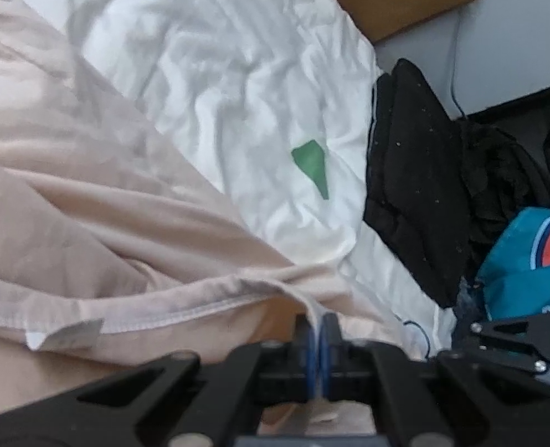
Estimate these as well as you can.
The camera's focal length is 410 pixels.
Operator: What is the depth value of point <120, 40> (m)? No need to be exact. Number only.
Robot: 0.24
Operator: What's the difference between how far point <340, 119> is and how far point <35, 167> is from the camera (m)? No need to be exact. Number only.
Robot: 0.28
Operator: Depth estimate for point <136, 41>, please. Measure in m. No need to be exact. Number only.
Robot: 0.25
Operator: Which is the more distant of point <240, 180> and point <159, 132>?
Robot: point <240, 180>
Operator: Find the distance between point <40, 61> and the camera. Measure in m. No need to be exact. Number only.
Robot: 0.16
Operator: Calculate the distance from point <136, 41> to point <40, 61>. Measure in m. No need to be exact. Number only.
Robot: 0.10
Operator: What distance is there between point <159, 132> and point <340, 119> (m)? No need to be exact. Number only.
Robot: 0.24
